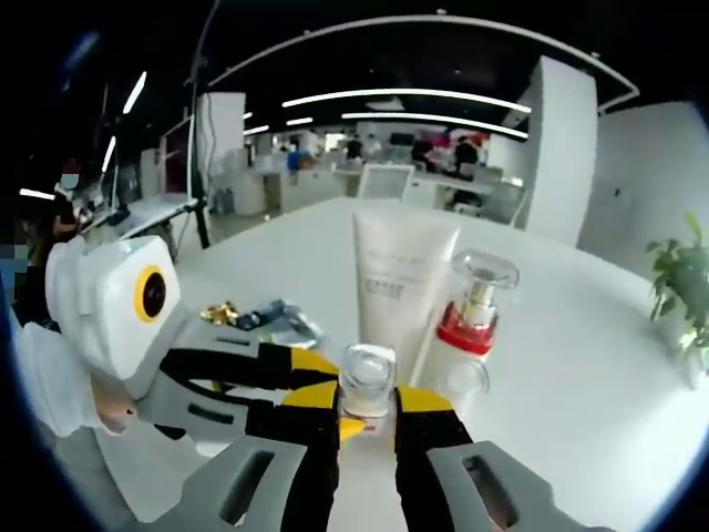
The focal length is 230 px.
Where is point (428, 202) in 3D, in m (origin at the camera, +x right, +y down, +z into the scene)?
(0.569, -0.730, 2.152)

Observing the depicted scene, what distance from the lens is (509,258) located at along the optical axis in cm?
54.7

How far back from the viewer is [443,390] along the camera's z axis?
0.374 feet

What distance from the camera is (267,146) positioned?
3.399 meters

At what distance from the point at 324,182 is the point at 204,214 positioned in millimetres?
1938

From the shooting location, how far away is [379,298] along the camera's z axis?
0.470 feet

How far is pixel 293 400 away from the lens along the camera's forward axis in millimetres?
82

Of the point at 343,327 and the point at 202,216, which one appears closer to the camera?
the point at 343,327

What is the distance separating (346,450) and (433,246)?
0.181 meters

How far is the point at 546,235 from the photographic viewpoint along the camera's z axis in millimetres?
2043

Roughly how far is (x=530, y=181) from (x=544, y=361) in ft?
8.775

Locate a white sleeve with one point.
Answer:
[50,382]

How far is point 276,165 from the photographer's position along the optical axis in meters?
2.652

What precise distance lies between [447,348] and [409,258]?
58mm

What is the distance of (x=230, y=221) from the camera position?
9.683 ft

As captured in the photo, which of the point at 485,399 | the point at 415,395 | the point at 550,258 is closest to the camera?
the point at 415,395

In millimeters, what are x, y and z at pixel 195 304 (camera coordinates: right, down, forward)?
(-301, 46, 325)

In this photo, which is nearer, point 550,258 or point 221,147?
point 550,258
